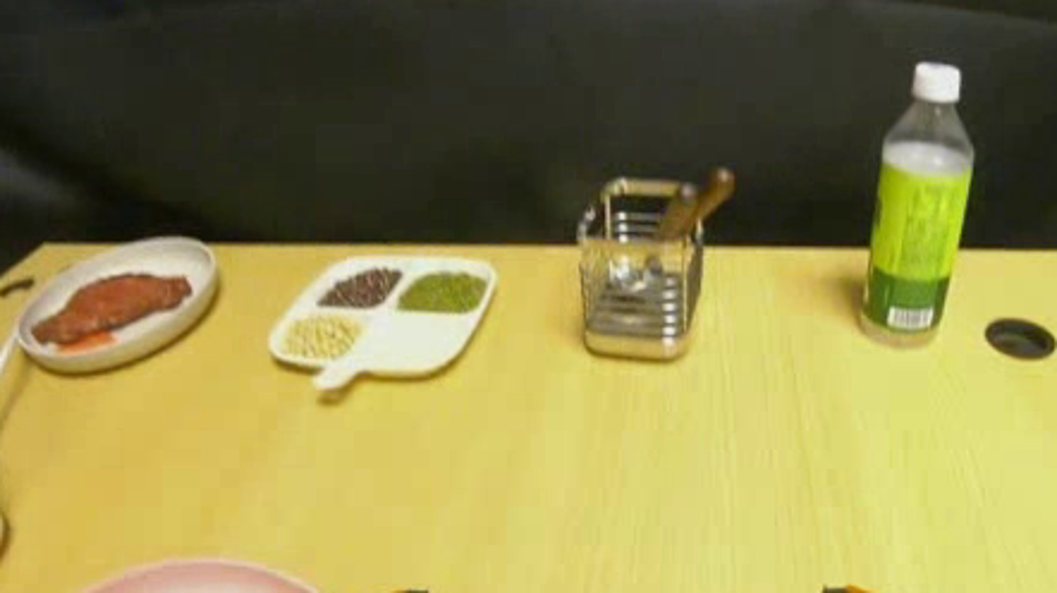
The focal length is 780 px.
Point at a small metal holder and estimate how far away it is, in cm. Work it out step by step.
Position in the image: (637, 273)
Opposite edges: (579, 269), (701, 269)
Apparent span = 701 - 579 = 122 px
Actual span ≈ 8.2 cm
Depth = focal length · actual span / apparent span = 780 · 8.2 / 122 = 52.4 cm
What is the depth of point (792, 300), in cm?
59.3
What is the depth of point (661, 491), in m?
0.412
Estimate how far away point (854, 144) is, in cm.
70.8
